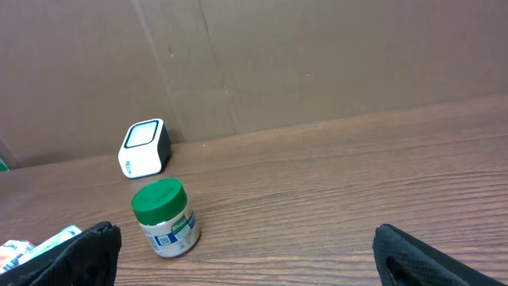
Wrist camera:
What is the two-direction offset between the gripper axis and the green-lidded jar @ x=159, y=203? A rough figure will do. left: 0.11 metres / down: 0.12 metres
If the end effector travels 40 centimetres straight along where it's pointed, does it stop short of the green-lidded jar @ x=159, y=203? no
